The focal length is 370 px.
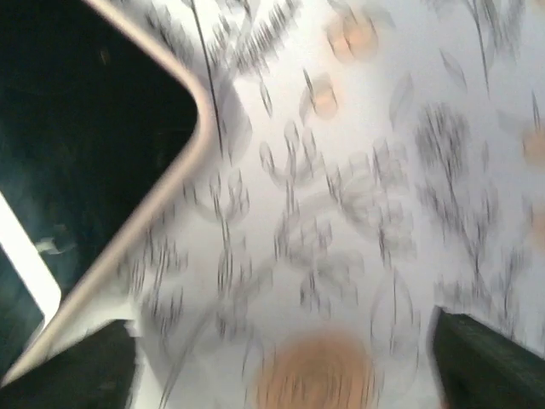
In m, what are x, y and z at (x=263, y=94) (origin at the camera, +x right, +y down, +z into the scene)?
(-0.002, -0.030, 0.100)

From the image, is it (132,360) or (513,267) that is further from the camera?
(513,267)

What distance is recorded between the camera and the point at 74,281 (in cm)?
10.1

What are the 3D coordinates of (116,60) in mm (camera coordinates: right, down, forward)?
(-40, -37, 95)

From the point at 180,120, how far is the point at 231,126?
1.3 centimetres

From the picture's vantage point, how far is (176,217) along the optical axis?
0.102 metres

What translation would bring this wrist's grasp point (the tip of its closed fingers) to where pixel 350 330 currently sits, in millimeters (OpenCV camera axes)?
(19, 4, 18)

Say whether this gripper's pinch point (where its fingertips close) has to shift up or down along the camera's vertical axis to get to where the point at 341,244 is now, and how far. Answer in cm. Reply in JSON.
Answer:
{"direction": "up", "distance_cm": 2.3}

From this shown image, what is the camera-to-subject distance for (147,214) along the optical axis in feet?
0.330

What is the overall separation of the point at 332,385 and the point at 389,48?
103 millimetres

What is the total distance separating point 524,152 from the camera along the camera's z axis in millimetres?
112

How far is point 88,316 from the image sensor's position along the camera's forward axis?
0.102m

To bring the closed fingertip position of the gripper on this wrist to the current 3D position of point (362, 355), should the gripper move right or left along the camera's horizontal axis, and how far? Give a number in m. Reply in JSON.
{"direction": "right", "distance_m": 0.023}

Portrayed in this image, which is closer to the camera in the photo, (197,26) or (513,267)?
(197,26)

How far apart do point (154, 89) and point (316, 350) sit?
8.9 centimetres

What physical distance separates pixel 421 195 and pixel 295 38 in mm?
58

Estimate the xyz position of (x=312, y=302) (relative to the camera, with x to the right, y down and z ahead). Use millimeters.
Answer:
(12, 30, 110)

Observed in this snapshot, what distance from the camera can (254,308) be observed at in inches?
4.25

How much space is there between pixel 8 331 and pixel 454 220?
13.2 centimetres

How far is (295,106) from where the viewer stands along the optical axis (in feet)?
0.333

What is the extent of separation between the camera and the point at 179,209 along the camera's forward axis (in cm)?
10.2

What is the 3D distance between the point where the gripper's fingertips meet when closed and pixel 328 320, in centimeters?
2.0

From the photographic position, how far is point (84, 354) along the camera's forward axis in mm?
75

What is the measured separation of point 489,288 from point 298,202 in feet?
0.232
